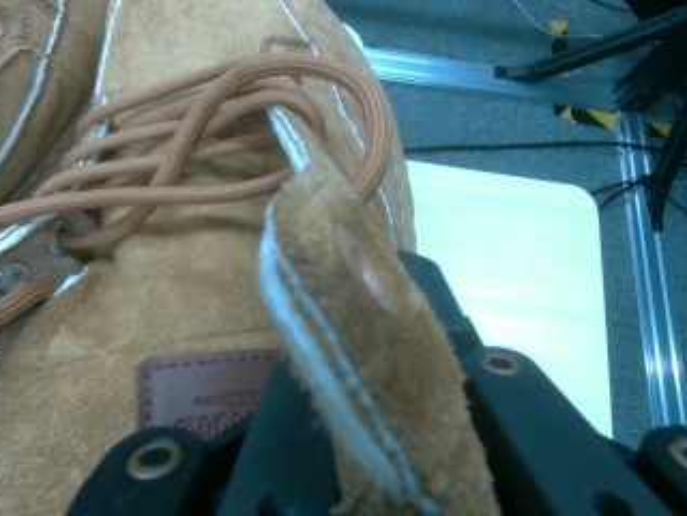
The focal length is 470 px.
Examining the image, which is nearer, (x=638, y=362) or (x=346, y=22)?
(x=638, y=362)

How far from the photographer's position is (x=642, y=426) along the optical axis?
3.529 feet

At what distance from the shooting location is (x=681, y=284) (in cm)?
119.2

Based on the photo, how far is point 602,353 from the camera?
0.407 meters

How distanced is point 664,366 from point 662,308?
0.470 ft

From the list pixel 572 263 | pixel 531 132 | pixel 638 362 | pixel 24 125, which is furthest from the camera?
pixel 531 132

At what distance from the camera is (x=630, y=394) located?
1094mm

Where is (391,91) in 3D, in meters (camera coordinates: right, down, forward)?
(0.128, -0.443, 1.246)

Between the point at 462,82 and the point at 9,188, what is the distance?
1288mm

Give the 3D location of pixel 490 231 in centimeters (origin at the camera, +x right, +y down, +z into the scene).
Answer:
(13.3, -2.4, 42.7)

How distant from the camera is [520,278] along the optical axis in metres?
0.418

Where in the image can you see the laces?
[202,140]

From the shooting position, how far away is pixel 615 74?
4.437 ft

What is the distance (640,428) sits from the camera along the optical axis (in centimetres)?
107.3

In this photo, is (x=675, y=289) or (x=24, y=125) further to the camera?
(x=675, y=289)

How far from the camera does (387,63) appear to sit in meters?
1.270

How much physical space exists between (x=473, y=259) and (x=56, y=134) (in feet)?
1.087

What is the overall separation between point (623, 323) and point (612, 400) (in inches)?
7.47
